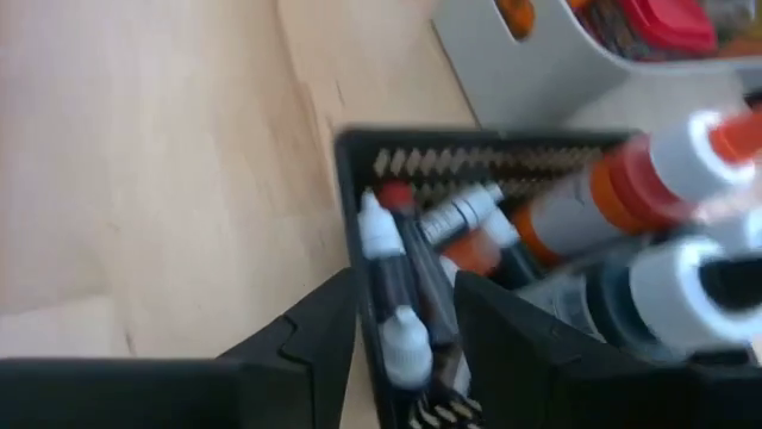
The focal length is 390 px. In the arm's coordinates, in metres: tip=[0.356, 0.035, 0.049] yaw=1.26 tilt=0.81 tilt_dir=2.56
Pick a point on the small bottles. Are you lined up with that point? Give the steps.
Small bottles: at (393, 286)
Going straight down, the gripper lands at: (387, 300)
Offset right in the picture ≈ 0.003 m
Offset up in the picture ≈ 0.005 m
Picture right, in the arm's axes = (cos(yaw), sin(yaw)) = (cos(1.26), sin(1.26)) = (0.306, 0.952)
Picture up, in the arm's axes = (-sin(yaw), cos(yaw)) = (-0.952, 0.306)
Move = offset right * picture right + offset up * picture up = 0.003 * (0.306, 0.952) + 0.005 * (-0.952, 0.306) = (-0.004, 0.004) m
Goal = tip + move = (0.356, 0.035) + (-0.004, 0.004) = (0.352, 0.039) m
Distance to move = sqrt((-0.004)^2 + 0.004^2) = 0.006 m
Lined up (within 0.02 m)? 0.006 < 0.02, so yes
